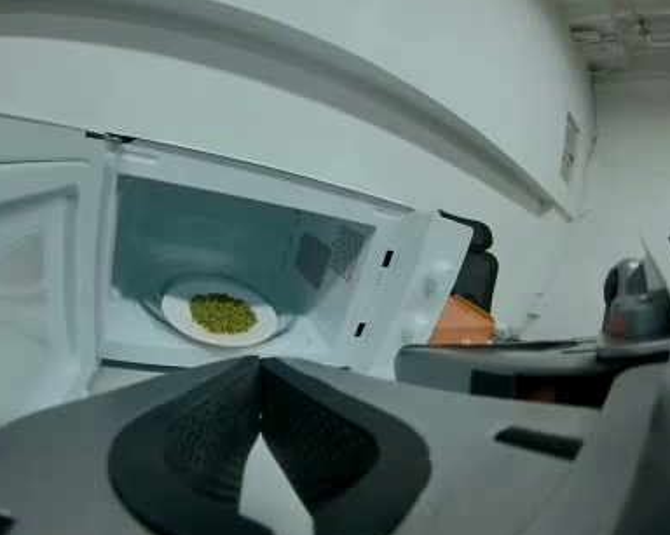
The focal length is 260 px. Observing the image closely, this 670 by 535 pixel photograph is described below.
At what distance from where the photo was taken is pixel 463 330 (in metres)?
0.552

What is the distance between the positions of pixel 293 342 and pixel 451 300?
49.9 centimetres

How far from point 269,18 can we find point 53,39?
0.727 m

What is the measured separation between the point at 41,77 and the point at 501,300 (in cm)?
308.7

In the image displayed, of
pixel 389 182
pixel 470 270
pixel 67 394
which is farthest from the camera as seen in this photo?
pixel 470 270

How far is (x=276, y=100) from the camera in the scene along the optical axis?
0.800 metres

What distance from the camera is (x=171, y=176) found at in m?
0.181

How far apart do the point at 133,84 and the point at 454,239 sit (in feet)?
3.114

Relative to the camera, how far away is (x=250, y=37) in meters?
0.667

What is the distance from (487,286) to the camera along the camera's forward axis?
1369 mm

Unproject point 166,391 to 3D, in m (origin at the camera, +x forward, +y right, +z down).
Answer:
(0.069, -0.050, 0.042)

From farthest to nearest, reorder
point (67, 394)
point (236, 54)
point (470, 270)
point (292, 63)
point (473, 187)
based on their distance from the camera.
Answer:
point (473, 187), point (470, 270), point (292, 63), point (236, 54), point (67, 394)

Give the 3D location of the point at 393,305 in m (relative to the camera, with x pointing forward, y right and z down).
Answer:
(0.339, 0.073, 0.048)

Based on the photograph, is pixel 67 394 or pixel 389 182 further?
pixel 389 182

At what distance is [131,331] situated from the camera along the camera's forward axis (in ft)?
0.759

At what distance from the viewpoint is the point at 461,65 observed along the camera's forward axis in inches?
38.95

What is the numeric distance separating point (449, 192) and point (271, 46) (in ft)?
3.689

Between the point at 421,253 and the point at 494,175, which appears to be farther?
the point at 494,175

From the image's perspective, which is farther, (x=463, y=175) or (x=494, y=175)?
(x=494, y=175)

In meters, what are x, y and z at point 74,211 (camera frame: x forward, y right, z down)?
(0.118, -0.171, -0.034)

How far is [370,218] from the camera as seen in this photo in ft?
0.989

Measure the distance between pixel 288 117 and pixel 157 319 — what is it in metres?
0.841

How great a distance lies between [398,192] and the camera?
121.9cm
